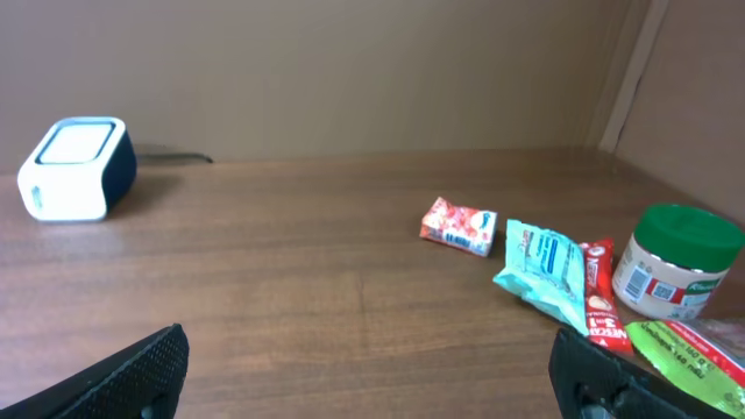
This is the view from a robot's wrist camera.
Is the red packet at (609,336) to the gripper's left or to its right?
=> right
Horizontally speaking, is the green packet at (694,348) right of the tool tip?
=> Yes.
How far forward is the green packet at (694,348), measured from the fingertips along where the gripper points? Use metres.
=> 0.145
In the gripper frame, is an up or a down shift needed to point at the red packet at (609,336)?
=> down
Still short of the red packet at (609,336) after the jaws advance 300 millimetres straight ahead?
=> No.
